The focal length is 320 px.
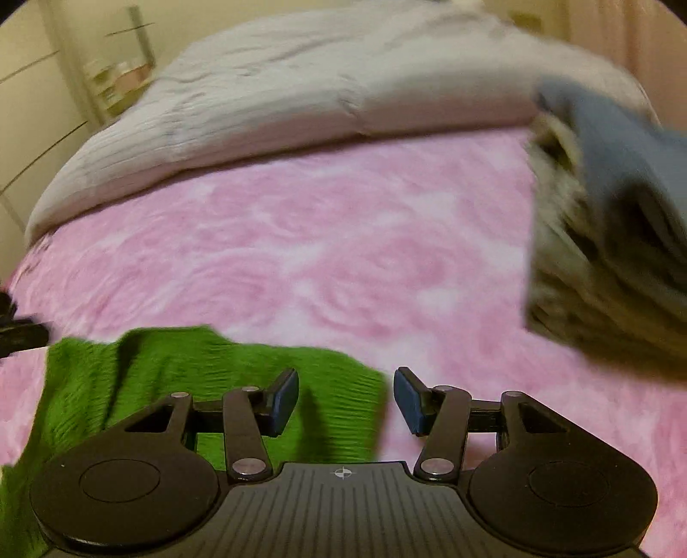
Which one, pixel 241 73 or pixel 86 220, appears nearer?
pixel 86 220

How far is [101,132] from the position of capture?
499mm

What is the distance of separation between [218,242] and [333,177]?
14.2cm

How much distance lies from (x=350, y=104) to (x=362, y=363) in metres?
0.378

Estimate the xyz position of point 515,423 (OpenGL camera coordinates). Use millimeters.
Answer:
(46, -32, -71)

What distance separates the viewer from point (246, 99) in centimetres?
41.2

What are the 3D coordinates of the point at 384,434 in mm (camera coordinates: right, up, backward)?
(22, -66, -150)

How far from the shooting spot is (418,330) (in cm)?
18.6

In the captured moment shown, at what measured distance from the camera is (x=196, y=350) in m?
0.200

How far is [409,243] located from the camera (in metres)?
0.238

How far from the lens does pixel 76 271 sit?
0.349 m

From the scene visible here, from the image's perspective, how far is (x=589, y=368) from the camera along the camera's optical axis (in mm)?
134

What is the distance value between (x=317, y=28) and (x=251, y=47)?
0.226 m

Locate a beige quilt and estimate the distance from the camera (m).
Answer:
(322, 86), 0.391 m

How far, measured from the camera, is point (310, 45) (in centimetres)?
72.0

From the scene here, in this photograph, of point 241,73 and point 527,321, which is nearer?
point 527,321

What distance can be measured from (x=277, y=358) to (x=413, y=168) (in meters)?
0.249
